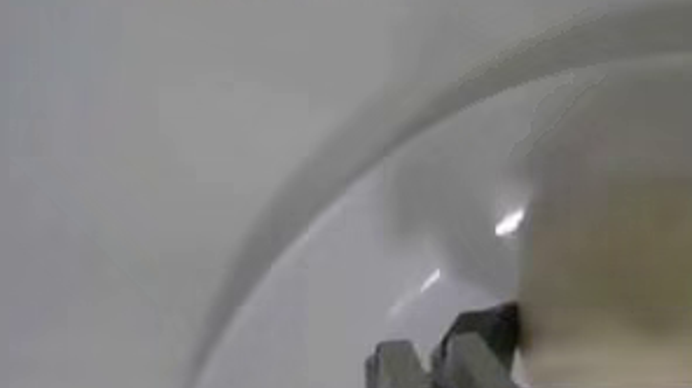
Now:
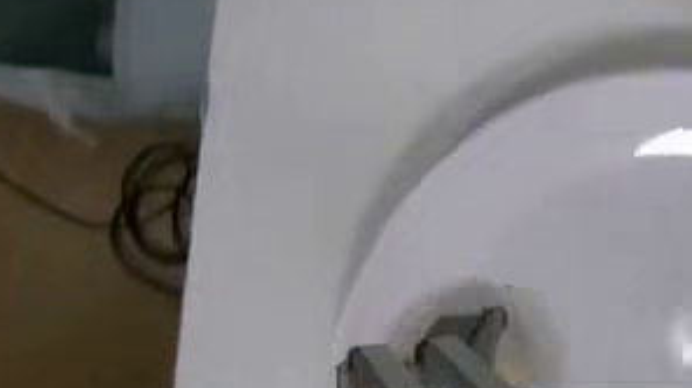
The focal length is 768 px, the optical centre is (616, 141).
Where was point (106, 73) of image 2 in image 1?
hidden
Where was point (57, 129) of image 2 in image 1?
out of view
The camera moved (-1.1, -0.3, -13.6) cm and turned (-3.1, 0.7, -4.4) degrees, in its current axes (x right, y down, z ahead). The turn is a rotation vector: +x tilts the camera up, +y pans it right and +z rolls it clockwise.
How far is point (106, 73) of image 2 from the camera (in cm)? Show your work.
In image 1: hidden, so can't triangulate
Depth ≈ 87.0 cm
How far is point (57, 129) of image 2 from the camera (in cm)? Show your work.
In image 1: out of view, so can't triangulate
Depth ≈ 99.4 cm
